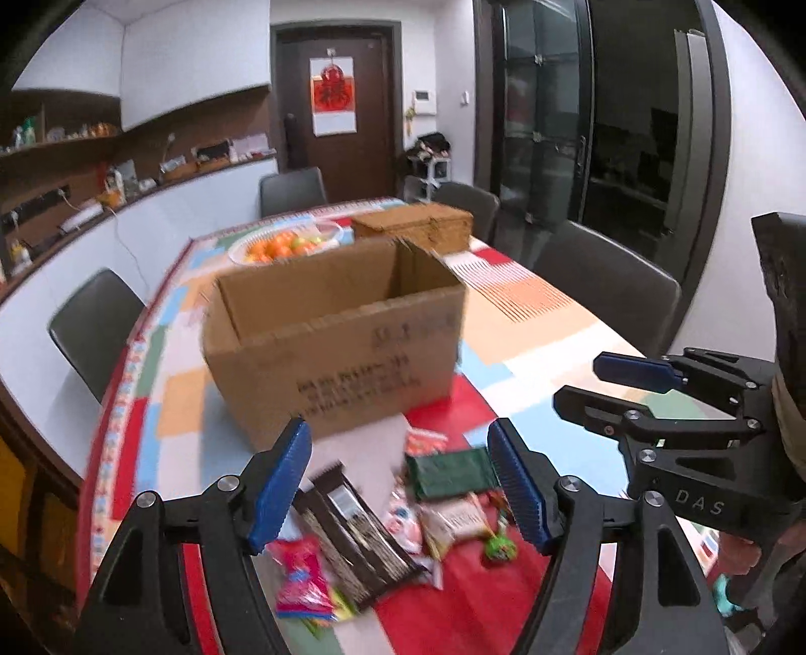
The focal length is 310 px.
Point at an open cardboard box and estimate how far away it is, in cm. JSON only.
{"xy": [333, 333], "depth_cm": 23.4}
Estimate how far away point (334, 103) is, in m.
1.812
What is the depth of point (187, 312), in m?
0.537
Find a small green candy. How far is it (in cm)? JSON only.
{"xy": [500, 548], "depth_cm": 20.0}
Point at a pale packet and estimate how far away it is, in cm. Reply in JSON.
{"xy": [454, 524], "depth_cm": 21.3}
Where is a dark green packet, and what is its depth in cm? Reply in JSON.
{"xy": [449, 474], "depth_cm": 26.4}
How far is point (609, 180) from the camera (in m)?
2.168
